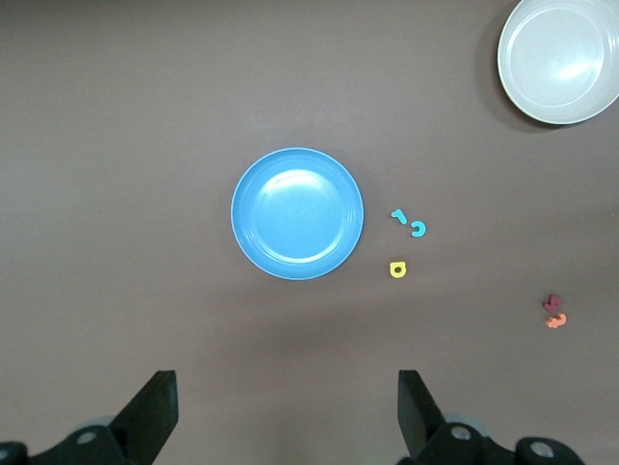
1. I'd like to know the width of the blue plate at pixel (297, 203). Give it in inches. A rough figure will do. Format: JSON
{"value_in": 8}
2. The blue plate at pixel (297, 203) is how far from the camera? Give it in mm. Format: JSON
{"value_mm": 572}
